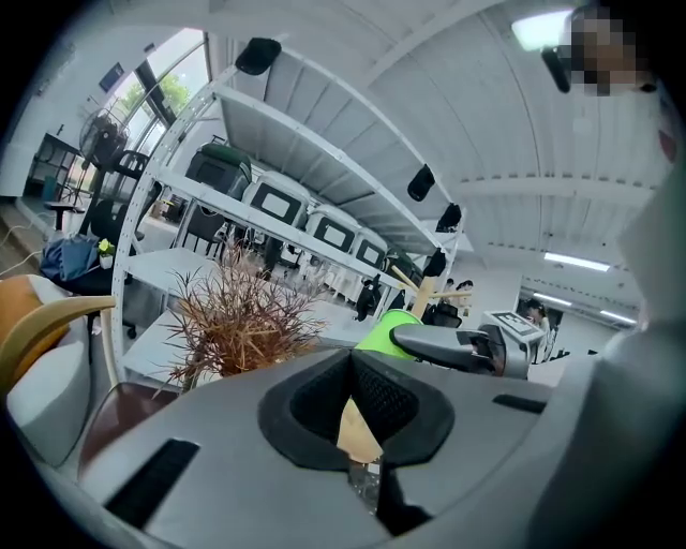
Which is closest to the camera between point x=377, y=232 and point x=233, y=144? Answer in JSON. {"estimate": "point x=233, y=144"}
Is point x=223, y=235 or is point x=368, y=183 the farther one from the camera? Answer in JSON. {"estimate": "point x=223, y=235"}
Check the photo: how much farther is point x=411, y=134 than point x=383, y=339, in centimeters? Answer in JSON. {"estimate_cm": 132.1}
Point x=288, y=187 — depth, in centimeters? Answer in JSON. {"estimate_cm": 72.2}
